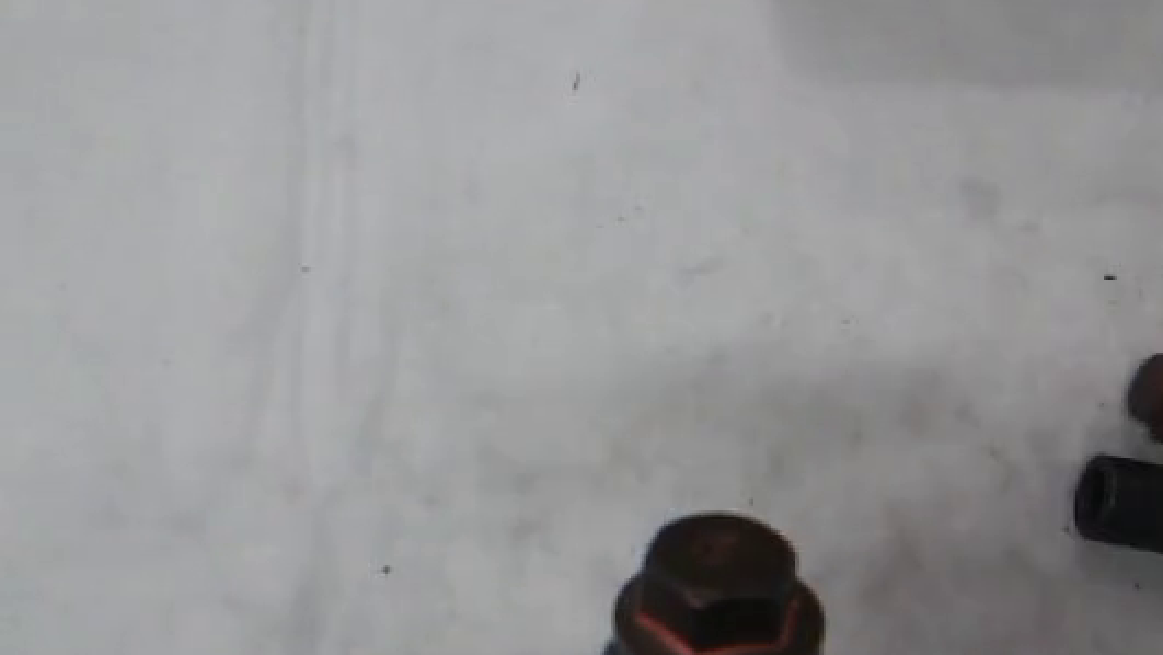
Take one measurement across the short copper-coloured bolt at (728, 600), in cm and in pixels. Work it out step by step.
Real size ≈ 1.9 cm
Opposite edges: (618, 600), (815, 600)
Apparent size = 815 - 618 = 197 px
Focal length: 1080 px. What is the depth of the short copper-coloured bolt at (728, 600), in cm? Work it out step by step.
Depth = focal length · real size / apparent size = 1080 · 1.9 / 197 = 10.4 cm
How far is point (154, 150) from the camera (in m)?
0.23
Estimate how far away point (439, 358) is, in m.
0.22
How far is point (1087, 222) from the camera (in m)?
0.24
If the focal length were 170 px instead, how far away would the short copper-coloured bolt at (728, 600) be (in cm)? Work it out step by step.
Depth = focal length · real size / apparent size = 170 · 1.9 / 197 = 1.6 cm
